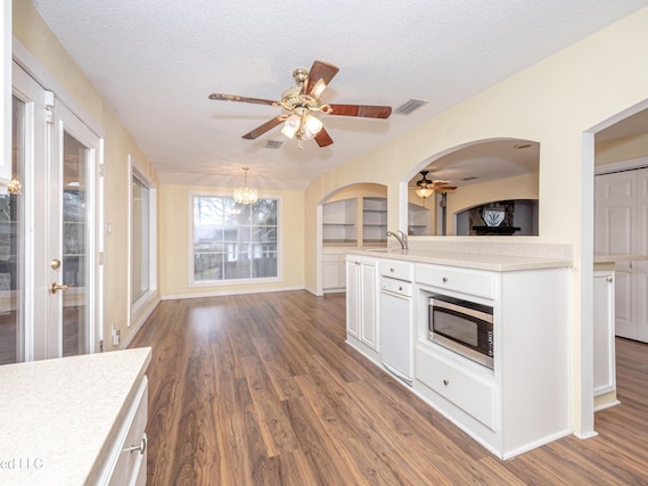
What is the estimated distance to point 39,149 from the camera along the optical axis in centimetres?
152

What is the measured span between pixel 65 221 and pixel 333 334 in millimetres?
2874

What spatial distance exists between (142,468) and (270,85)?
245cm

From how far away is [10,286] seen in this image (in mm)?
1381

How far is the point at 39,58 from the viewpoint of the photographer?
153cm

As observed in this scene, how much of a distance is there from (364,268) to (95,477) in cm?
261

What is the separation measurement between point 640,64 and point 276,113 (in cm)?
249

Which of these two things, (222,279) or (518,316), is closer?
(518,316)

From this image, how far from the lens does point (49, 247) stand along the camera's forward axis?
162 cm

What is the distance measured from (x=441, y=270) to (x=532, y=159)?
146 inches

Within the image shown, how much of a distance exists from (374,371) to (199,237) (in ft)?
15.0

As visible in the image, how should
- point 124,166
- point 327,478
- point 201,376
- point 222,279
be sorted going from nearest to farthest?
point 327,478, point 201,376, point 124,166, point 222,279

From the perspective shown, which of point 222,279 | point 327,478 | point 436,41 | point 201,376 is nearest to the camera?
point 327,478

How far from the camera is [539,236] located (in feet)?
6.95

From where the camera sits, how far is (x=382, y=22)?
166 cm

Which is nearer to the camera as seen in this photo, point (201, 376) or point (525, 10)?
point (525, 10)

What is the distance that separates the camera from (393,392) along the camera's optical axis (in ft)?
7.61

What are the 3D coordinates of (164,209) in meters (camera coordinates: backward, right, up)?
(-5.52, -3.12, 0.64)

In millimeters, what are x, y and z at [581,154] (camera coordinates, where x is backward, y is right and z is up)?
(-1886, 1578, 546)

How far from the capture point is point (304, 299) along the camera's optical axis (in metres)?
5.56

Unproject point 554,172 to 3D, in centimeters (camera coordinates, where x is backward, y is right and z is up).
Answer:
(-203, 153, 47)

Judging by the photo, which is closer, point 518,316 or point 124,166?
point 518,316

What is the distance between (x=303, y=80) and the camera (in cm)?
205
